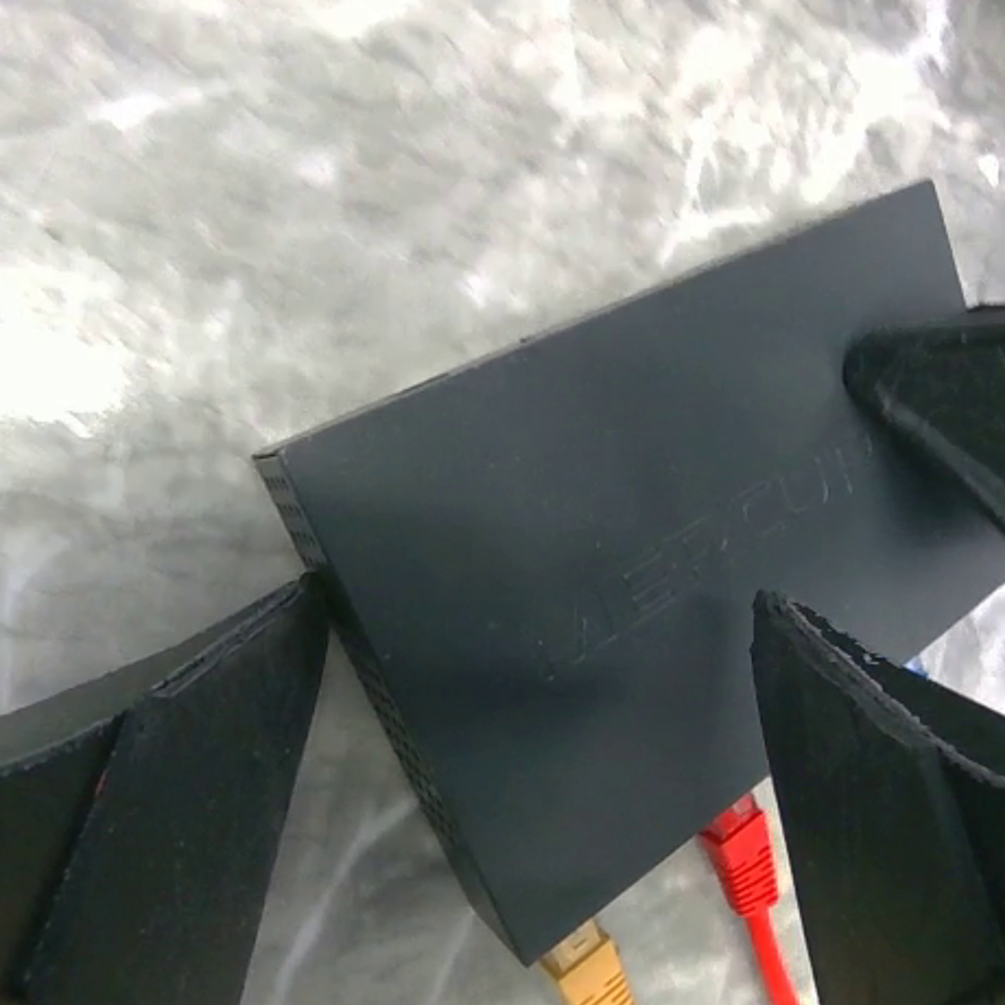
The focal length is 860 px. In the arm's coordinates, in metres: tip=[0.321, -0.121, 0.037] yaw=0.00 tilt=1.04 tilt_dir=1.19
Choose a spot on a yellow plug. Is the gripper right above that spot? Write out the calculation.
Yellow plug: pixel (588, 979)
Going straight down, the gripper lands at: (539, 605)
Gap right in the picture ≈ 0.025 m
Gap up in the picture ≈ -0.079 m
Picture right, in the arm's axes = (cos(yaw), sin(yaw)) = (cos(0.00), sin(0.00)) = (1.000, 0.000)
Picture up, in the arm's axes = (-sin(yaw), cos(yaw)) = (0.000, 1.000)
Move = gap right * picture right + gap up * picture up = 0.025 * (1.000, 0.000) + (-0.079) * (0.000, 1.000) = (0.025, -0.079) m
Goal = tip + move = (0.321, -0.121) + (0.025, -0.079) = (0.346, -0.200) m
Distance to move = sqrt(0.025^2 + (-0.079)^2) = 0.083 m
Lined up (within 0.02 m)? 0.083 >= 0.02, so no
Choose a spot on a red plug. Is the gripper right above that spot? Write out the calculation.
Red plug: pixel (743, 853)
Going straight down, the gripper lands at: (539, 605)
Gap right in the picture ≈ 0.062 m
Gap up in the picture ≈ -0.058 m
Picture right, in the arm's axes = (cos(yaw), sin(yaw)) = (cos(0.00), sin(0.00)) = (1.000, 0.000)
Picture up, in the arm's axes = (-sin(yaw), cos(yaw)) = (0.000, 1.000)
Move = gap right * picture right + gap up * picture up = 0.062 * (1.000, 0.000) + (-0.058) * (0.000, 1.000) = (0.062, -0.058) m
Goal = tip + move = (0.321, -0.121) + (0.062, -0.058) = (0.383, -0.179) m
Distance to move = sqrt(0.062^2 + (-0.058)^2) = 0.085 m
Lined up (within 0.02 m)? 0.085 >= 0.02, so no
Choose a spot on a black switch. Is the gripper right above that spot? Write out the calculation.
Black switch: pixel (621, 586)
Going straight down, the gripper lands at: (539, 605)
Gap right in the picture ≈ 0.015 m
Gap up in the picture ≈ 0.003 m
Picture right, in the arm's axes = (cos(yaw), sin(yaw)) = (cos(0.00), sin(0.00)) = (1.000, 0.000)
Picture up, in the arm's axes = (-sin(yaw), cos(yaw)) = (0.000, 1.000)
Move = gap right * picture right + gap up * picture up = 0.015 * (1.000, 0.000) + 0.003 * (0.000, 1.000) = (0.015, 0.003) m
Goal = tip + move = (0.321, -0.121) + (0.015, 0.003) = (0.336, -0.118) m
Distance to move = sqrt(0.015^2 + 0.003^2) = 0.015 m
Lined up (within 0.02 m)? 0.015 < 0.02, so yes
